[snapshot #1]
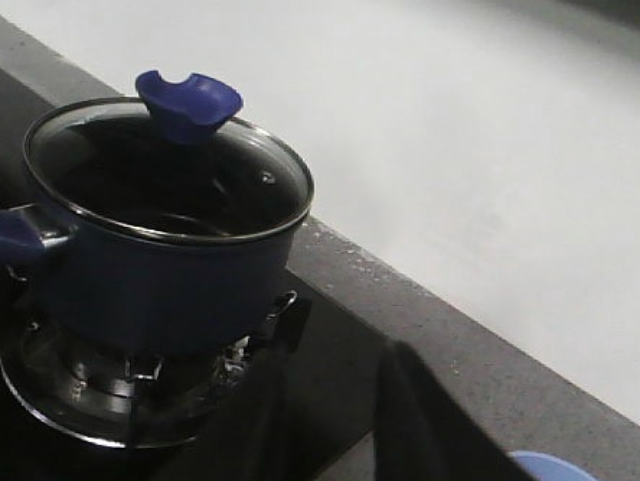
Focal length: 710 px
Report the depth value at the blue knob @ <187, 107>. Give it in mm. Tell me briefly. Maybe 393 mm.
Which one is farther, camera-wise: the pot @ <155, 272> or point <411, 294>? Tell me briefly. Point <411, 294> is farther.
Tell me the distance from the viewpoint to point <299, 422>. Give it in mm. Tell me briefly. Roughly 477 mm from the viewpoint.
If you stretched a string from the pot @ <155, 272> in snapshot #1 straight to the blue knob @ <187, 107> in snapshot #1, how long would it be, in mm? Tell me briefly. Around 95 mm, point to point.
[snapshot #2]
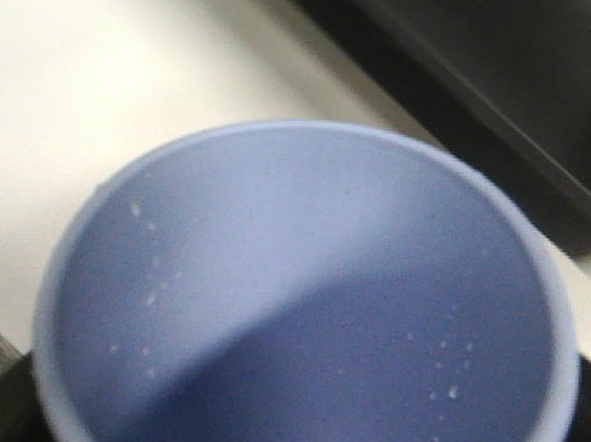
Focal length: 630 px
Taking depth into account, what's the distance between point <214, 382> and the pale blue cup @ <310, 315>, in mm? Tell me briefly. My estimate is 64 mm.
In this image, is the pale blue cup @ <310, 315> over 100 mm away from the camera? Yes.
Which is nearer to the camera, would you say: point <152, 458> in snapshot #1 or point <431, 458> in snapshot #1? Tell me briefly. Point <431, 458> in snapshot #1 is closer to the camera.
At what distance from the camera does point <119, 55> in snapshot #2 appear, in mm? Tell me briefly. Roughly 320 mm from the viewpoint.
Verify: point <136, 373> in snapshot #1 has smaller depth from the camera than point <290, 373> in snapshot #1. Yes.
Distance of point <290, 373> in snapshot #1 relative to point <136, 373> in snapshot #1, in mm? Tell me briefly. About 138 mm apart.
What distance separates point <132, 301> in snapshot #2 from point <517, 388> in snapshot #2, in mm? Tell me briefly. I get 67 mm.
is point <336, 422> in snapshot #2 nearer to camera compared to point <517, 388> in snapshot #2 No.
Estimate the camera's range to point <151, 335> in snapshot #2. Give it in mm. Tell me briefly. 124 mm or so.
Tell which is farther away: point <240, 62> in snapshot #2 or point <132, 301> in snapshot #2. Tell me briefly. The more distant is point <240, 62> in snapshot #2.
